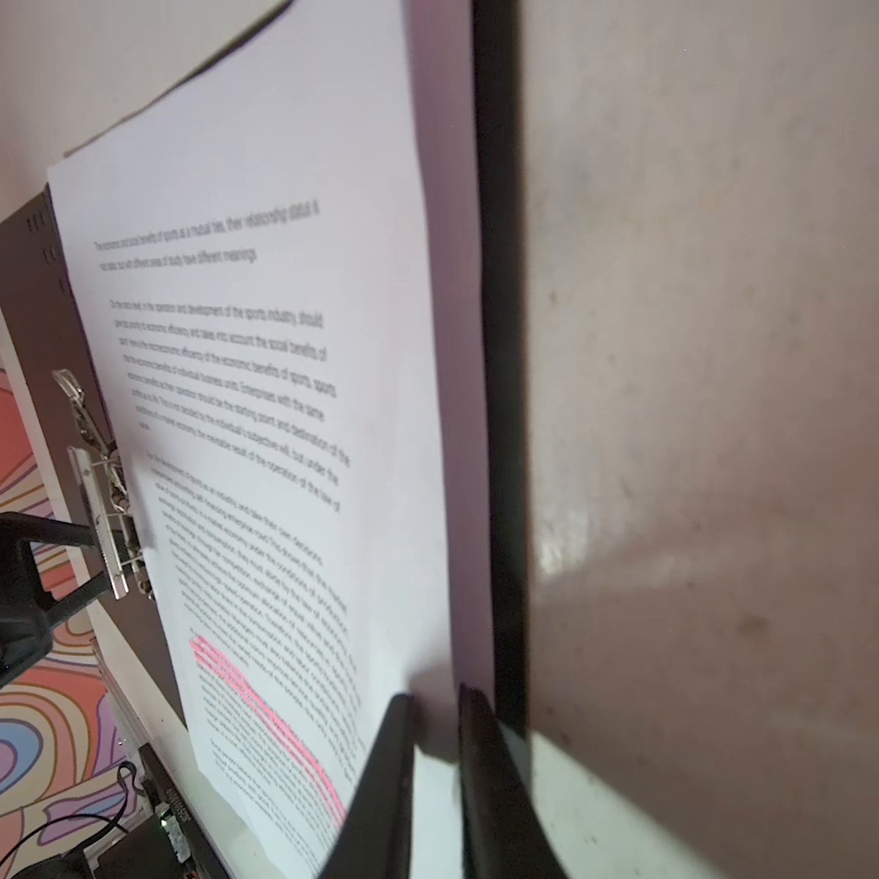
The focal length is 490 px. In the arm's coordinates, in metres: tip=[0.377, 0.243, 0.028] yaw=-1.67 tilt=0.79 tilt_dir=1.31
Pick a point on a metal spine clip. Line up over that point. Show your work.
Metal spine clip: pixel (108, 486)
Spot straight below the gripper: (438, 710)
Gap right in the image: about -0.213 m
Gap up in the image: about -0.023 m (measured parallel to the ground, though from here the point appears above the landing spot)
Image right, in the arm's axes = (cos(yaw), sin(yaw)) = (cos(-1.67), sin(-1.67)) = (-0.099, -0.995)
Image up, in the arm's axes = (-sin(yaw), cos(yaw)) = (0.995, -0.099)
Move = gap right * image right + gap up * image up = -0.213 * (-0.099, -0.995) + (-0.023) * (0.995, -0.099) = (-0.002, 0.214) m
New position = tip + move = (0.377, 0.243) + (-0.002, 0.214) = (0.375, 0.457) m
Distance to move = sqrt((-0.002)^2 + 0.214^2) = 0.214 m
Lined up before the move (within 0.02 m)? 0.214 >= 0.02, so no
